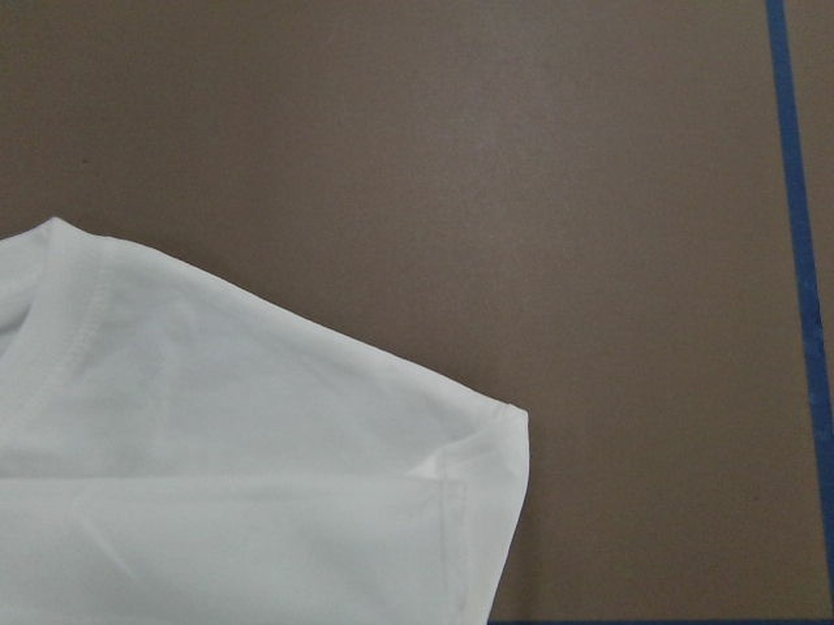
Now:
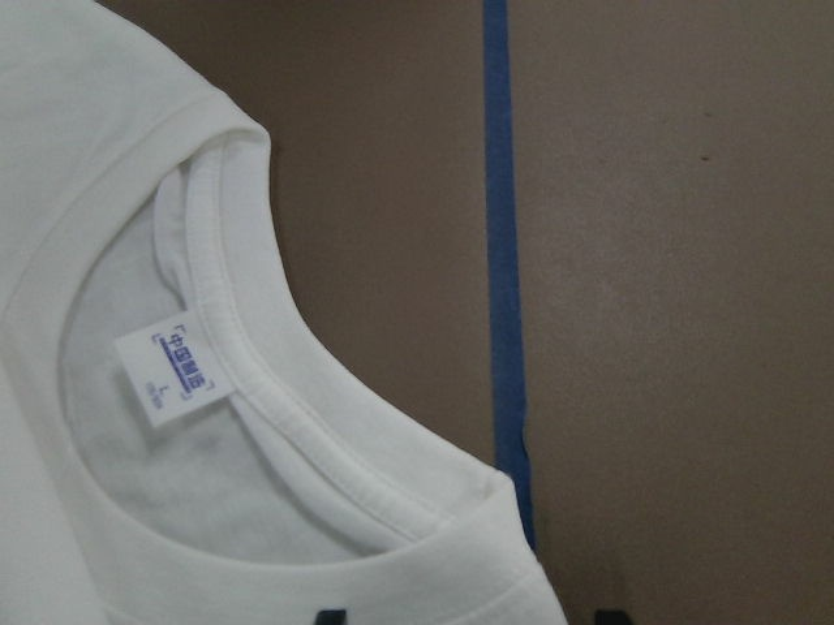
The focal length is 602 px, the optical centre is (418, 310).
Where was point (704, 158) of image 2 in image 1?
[87, 159]
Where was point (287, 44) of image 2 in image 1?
out of view
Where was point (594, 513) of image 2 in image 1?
out of view
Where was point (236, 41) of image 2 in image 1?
out of view
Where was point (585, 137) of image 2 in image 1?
out of view
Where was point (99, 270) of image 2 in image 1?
out of view
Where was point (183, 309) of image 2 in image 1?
out of view
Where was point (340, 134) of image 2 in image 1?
out of view
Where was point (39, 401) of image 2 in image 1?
out of view
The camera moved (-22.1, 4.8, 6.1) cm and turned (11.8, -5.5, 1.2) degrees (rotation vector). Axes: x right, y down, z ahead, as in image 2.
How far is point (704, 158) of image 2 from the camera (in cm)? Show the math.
Match in image 1: (87, 159)
Lens distortion: small
Corrected for the turn = (87, 159) rotated by (-11.8, 5.5, -1.2) degrees = (165, 296)
Parallax in x = 165 - 704 = -539 px
Pixels from centre = 165 - 418 = -253 px
Depth = (focal length * move right - pixels from centre * move ahead) / parallax = (602 * (-22.1) - (-253) * 6.1) / (-539) = (-13304.2 - (-1543.3)) / (-539) = -11760.9 / (-539) = 21.8 cm
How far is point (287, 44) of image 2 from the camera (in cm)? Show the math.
Match in image 1: out of view, so can't triangulate
Estimated depth ~ 24.0 cm
